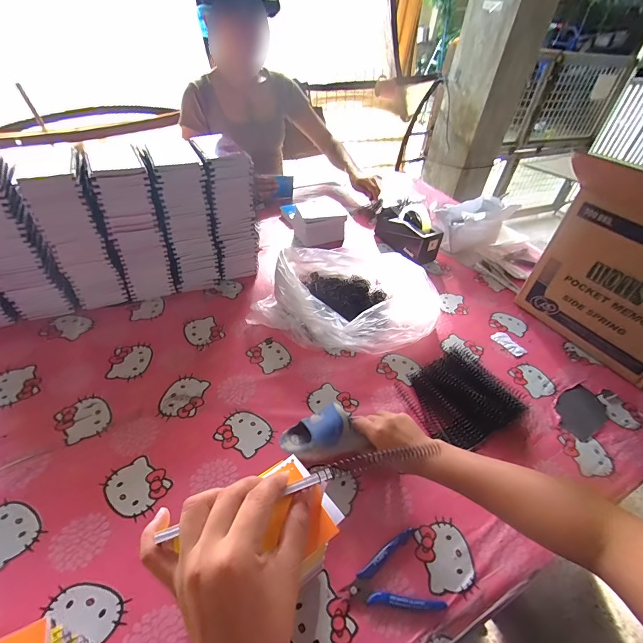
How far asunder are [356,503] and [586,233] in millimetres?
694

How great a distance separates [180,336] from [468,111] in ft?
7.222

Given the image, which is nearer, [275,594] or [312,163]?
[275,594]

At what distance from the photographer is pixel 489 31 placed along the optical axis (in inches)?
72.69

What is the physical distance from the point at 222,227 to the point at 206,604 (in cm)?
69.6

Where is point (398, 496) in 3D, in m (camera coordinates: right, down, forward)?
(0.113, 0.257, 0.509)

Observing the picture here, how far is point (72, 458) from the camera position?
518 mm

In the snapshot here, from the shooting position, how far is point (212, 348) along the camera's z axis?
2.270ft

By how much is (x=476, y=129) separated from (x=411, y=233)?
1.611 m

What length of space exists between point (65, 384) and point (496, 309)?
0.929 metres

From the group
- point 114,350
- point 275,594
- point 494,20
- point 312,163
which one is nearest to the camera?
point 275,594

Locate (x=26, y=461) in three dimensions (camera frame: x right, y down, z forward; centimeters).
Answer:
(-43.4, 20.6, 51.0)

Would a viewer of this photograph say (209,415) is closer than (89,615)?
No

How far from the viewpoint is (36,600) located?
1.309 feet

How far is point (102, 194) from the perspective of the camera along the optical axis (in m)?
0.607

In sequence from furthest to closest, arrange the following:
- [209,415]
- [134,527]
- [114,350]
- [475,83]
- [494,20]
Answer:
[475,83] → [494,20] → [114,350] → [209,415] → [134,527]

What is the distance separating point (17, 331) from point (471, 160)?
2436 mm

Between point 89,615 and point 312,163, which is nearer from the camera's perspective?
point 89,615

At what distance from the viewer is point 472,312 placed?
0.833m

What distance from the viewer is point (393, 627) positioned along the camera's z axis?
0.402 metres

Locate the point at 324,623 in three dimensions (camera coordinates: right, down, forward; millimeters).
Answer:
(3, 350, 402)

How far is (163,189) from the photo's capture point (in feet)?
2.148

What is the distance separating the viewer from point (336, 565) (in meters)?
0.440
